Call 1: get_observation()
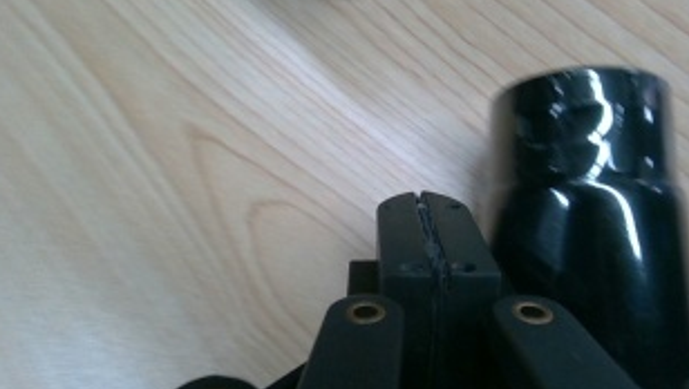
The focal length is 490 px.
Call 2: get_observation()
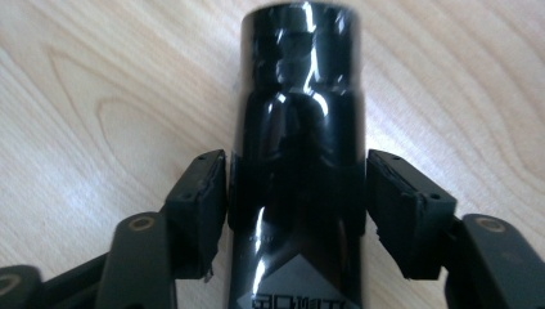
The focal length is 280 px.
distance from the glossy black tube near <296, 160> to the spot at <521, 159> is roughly 10.4 cm
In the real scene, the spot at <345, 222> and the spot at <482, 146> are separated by 8.0 cm, point to point.
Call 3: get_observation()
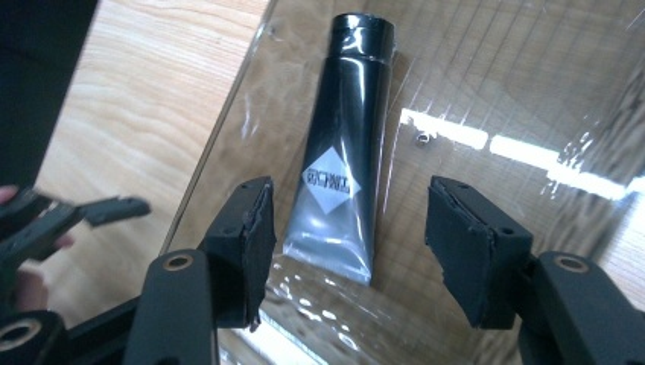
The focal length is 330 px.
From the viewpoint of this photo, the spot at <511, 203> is 17.0 cm away.
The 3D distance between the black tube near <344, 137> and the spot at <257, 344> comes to 15.4 cm.
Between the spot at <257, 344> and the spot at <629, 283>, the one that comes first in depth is the spot at <629, 283>.
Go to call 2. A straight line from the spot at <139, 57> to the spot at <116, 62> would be 1.0 cm long.
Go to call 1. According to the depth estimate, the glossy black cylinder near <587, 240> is 7.5 cm from the camera.
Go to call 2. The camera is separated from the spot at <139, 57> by 11.2 cm.
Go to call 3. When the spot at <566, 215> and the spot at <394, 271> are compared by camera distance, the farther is the spot at <394, 271>.
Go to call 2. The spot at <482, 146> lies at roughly 11.2 cm from the camera.
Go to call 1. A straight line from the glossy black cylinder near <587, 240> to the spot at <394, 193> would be 6.1 cm long.
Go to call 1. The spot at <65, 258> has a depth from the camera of 13.6 cm.
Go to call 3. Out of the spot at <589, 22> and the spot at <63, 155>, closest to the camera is the spot at <589, 22>.
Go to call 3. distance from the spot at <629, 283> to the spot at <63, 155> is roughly 45.6 cm
